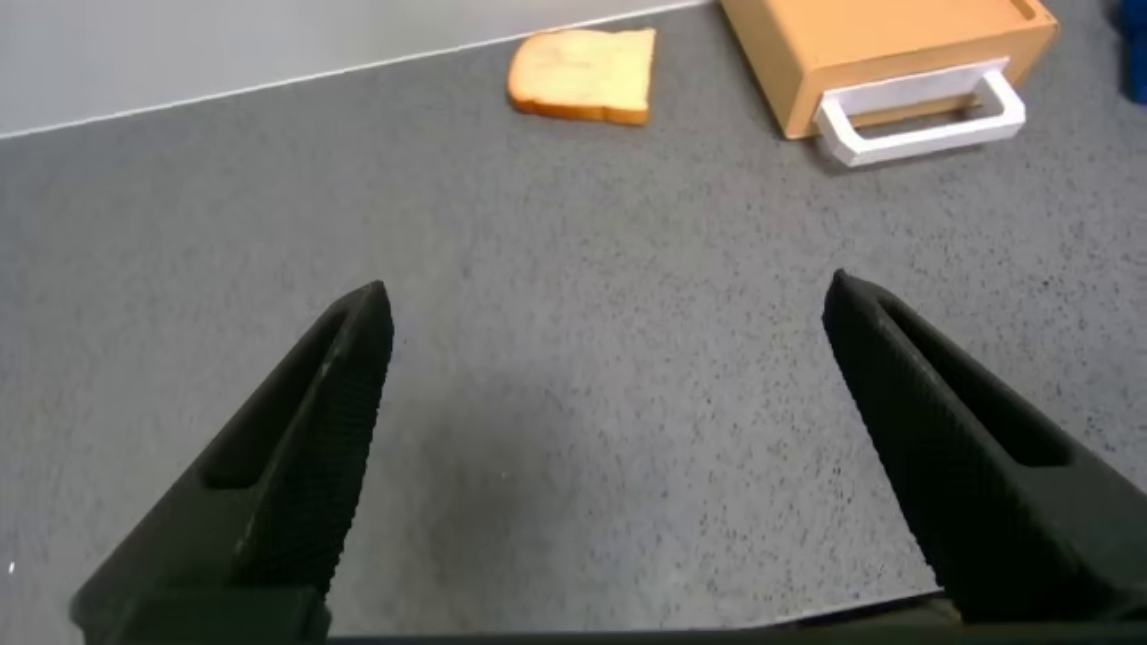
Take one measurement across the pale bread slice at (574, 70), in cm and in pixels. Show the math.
Real span ≈ 13.0 cm
Edge pixels: (511, 65), (650, 77)
Apparent span = √((650 - 511)² + (77 - 65)²) = 140 px
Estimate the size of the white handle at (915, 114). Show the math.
Real span ≈ 15.1 cm
Edge pixels: (822, 132), (1017, 96)
Apparent span = √((1017 - 822)² + (132 - 96)²) = 198 px
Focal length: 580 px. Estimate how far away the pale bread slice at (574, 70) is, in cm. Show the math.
Distance = focal length · real span / apparent span = 580 · 13.0 / 140 = 53.9 cm
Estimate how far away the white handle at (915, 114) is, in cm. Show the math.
Distance = focal length · real span / apparent span = 580 · 15.1 / 198 = 44.2 cm
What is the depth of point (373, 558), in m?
0.370
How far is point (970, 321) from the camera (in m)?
0.411
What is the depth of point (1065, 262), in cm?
42.6
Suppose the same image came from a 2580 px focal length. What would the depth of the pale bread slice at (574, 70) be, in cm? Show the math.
Distance = focal length · real span / apparent span = 2580 · 13.0 / 140 = 239.6 cm
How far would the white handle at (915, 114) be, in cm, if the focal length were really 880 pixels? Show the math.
Distance = focal length · real span / apparent span = 880 · 15.1 / 198 = 67.1 cm
